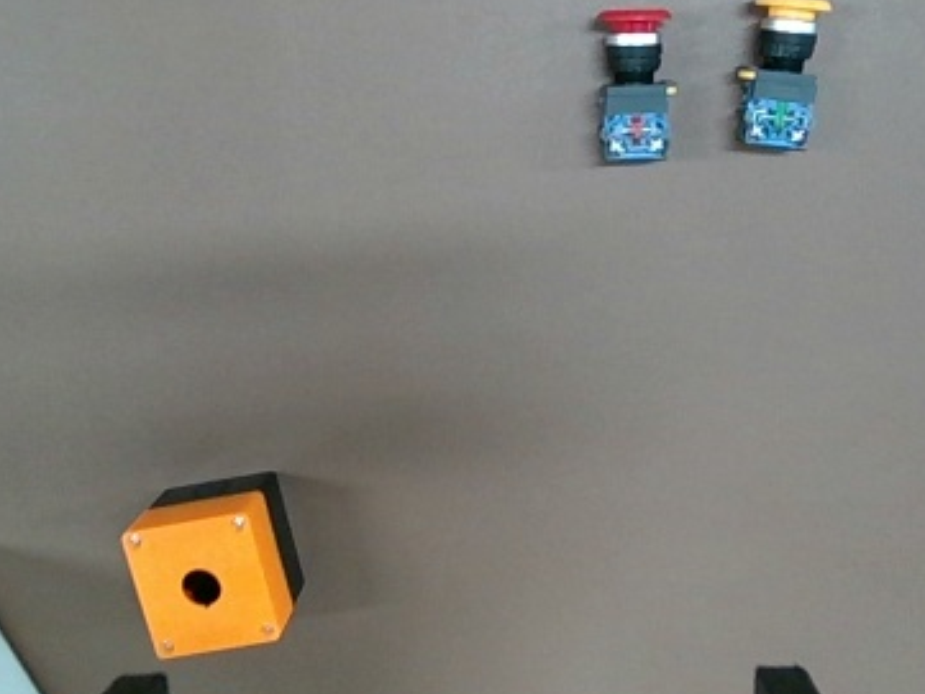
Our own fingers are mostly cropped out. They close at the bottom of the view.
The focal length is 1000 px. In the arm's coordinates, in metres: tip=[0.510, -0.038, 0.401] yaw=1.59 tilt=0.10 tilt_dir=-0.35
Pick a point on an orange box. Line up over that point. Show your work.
Orange box: pixel (211, 554)
Going straight down, the gripper lands at: (529, 279)
Error right in the picture ≈ -0.172 m
Error up in the picture ≈ -0.139 m
Picture right, in the arm's axes = (cos(yaw), sin(yaw)) = (cos(1.59), sin(1.59)) = (-0.019, 1.000)
Picture up, in the arm's axes = (-sin(yaw), cos(yaw)) = (-1.000, -0.019)
Move = error right · picture right + error up · picture up = -0.172 · (-0.019, 1.000) + (-0.139) · (-1.000, -0.019) = (0.142, -0.169) m
Goal = tip + move = (0.510, -0.038) + (0.142, -0.169) = (0.652, -0.207) m
Length of the move = √(0.142² + (-0.169)²) = 0.221 m
Lined up already (within 0.02 m)? 0.221 ≥ 0.02, so no
